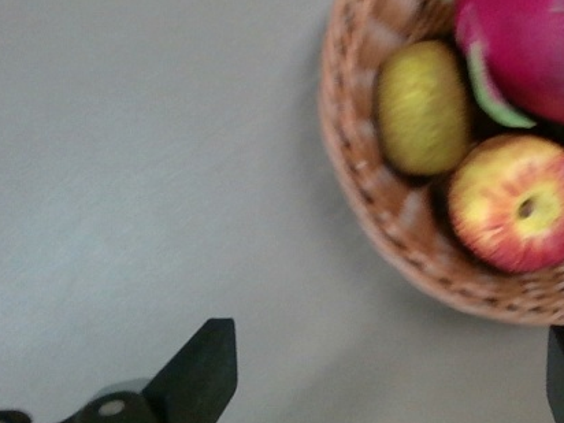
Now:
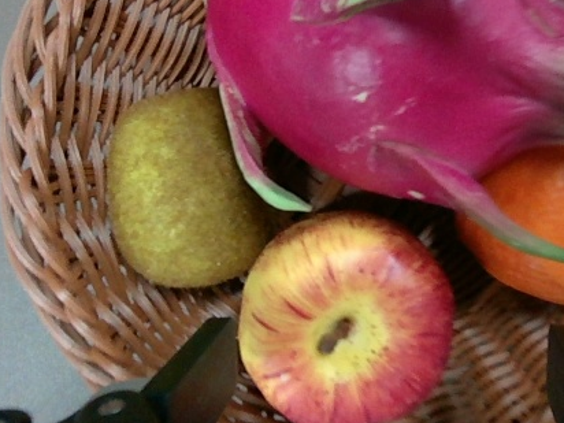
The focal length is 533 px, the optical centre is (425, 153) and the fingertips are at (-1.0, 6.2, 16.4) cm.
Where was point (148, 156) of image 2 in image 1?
[419, 84]
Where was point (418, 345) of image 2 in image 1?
out of view
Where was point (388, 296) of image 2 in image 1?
[563, 186]
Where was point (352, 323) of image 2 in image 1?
[533, 202]
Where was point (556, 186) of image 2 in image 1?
out of view
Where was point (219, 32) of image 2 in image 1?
[484, 10]
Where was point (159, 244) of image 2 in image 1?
[421, 141]
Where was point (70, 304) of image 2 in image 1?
[361, 172]
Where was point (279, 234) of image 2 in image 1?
[480, 146]
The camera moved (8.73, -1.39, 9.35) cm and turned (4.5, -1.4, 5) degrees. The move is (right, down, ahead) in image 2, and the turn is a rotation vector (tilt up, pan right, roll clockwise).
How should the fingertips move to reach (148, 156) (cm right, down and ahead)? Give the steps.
Same point in image 1: (419, 84)
Lens distortion: small
Without the rotation = (419, 84) rotated by (-4.5, 1.4, -5) degrees = (428, 126)
Disparity in x = 428 - 148 = 280 px
Pixels from centre = 428 - 425 = 3 px
Depth = (focal length * move right - pixels from centre * move ahead) / disparity = (533 * 8.73 - 3 * 9.35) / 280 = (4653.09 - 28.05) / 280 = 4625.04 / 280 = 16.5 cm
Right of the camera = (x - centre x) * depth / focal length = (148 - 425) * 16.5 / 533 = -8.6 cm
Down from the camera = (y - centre y) * depth / focal length = (156 - 153) * 16.5 / 533 = 0.1 cm
From the fingertips = (right, down, depth) - fingertips = (-8.6, 0.1, 16.5) - (-1.0, 6.2, 16.4) = (-7.6, -6.1, 0.1) cm
Between the fingers? no
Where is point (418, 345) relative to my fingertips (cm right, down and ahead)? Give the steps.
Same point in image 1: out of view, so can't triangulate
Estimated depth ~ 16.6 cm
Right of the camera = (x - centre x) * depth / focal length = (418 - 425) * 16.6 / 533 = -0.2 cm
Down from the camera = (y - centre y) * depth / focal length = (345 - 153) * 16.6 / 533 = 6.0 cm
From the fingertips = (right, down, depth) - fingertips = (-0.2, 6.0, 16.6) - (-1.0, 6.2, 16.4) = (0.8, -0.2, 0.2) cm
Between the fingers? yes
